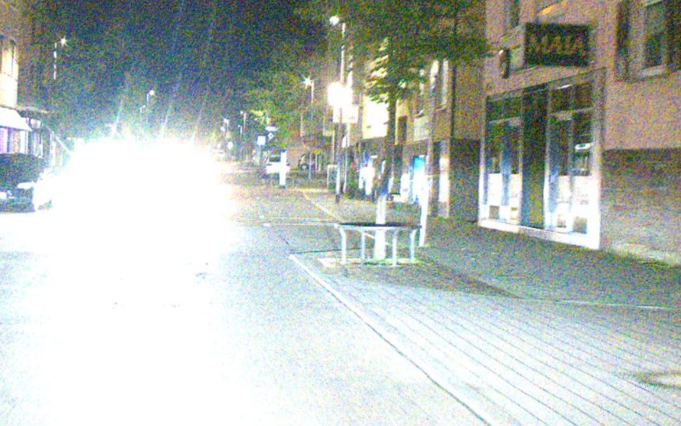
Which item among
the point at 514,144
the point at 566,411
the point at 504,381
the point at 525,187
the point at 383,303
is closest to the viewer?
the point at 566,411

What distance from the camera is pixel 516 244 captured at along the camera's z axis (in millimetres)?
24322

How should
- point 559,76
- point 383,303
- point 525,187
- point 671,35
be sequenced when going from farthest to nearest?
point 525,187
point 559,76
point 671,35
point 383,303

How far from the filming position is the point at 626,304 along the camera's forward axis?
1379 cm

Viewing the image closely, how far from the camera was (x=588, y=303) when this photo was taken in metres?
13.9

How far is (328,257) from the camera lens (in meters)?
20.4

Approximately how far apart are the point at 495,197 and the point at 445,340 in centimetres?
1894

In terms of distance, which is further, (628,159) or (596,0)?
(596,0)

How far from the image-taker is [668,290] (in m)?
15.4

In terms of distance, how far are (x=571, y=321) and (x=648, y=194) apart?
8.07 metres

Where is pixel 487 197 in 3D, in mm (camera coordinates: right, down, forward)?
(3465, -365, 30424)

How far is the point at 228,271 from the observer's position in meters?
18.0

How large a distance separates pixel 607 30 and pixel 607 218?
10.2 ft

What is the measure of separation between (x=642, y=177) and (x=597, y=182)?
88.3 inches

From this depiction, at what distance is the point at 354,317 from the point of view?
13.1m

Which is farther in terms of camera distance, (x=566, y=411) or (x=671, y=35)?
(x=671, y=35)

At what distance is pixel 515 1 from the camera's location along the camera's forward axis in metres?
29.0

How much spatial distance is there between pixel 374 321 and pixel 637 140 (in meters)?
9.58

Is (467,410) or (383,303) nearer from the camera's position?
(467,410)

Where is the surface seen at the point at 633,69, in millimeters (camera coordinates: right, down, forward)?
(4743, -2245, 20985)

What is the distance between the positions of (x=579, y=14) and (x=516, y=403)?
53.8 feet

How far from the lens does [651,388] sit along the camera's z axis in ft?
28.7

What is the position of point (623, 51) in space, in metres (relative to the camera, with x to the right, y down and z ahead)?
(4.68, -2.56, 21.34)
